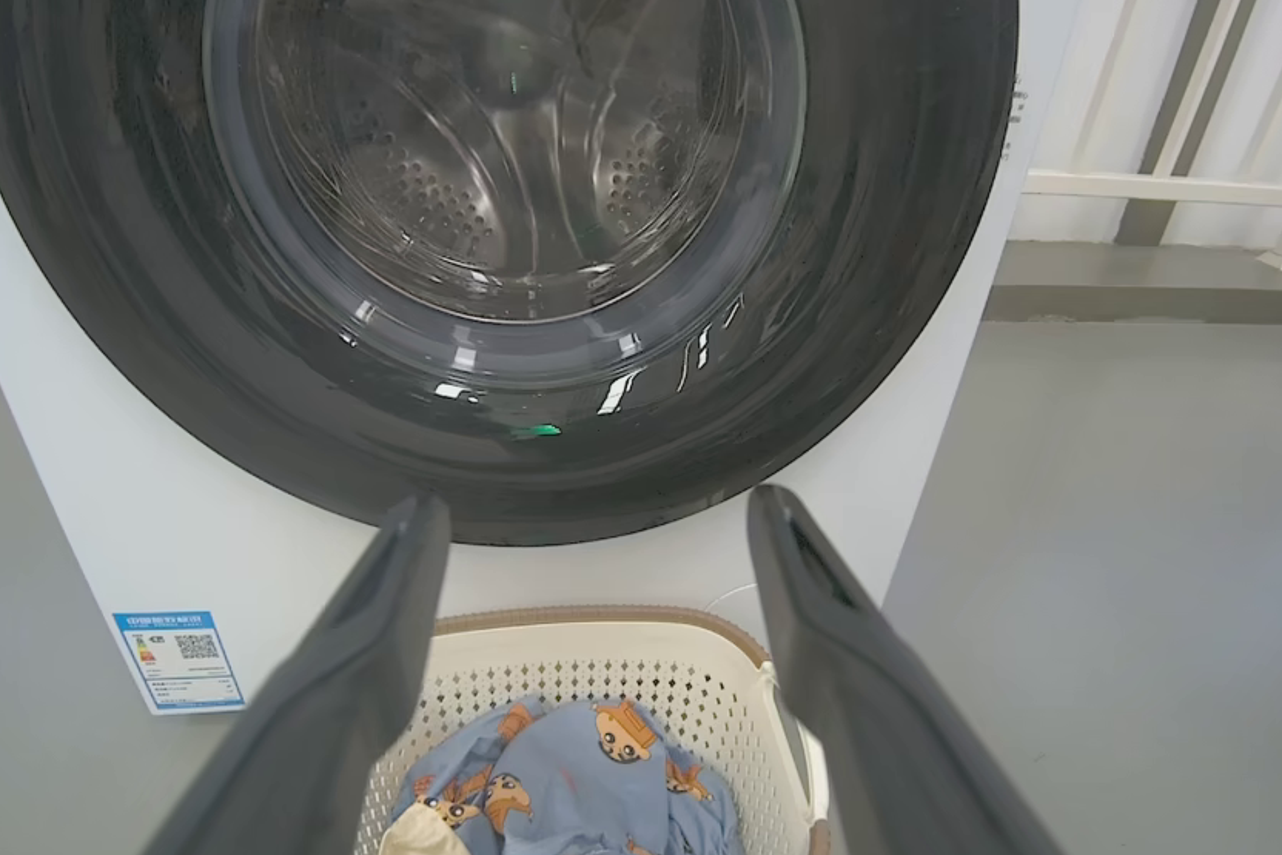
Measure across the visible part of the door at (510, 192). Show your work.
Physical span ≈ 46.6 cm
Edge pixels: (3, 192), (988, 192)
Span in the image = 988 − 3 = 985 px
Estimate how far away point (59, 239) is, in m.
0.350
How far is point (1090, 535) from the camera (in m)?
0.858
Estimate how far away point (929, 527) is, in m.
0.846
